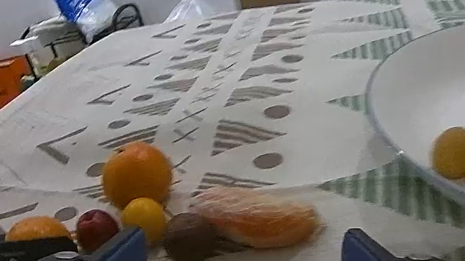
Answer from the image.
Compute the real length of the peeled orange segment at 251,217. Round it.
6 cm
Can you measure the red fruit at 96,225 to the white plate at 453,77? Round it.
24 cm
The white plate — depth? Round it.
27 cm
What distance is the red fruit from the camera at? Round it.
23 cm
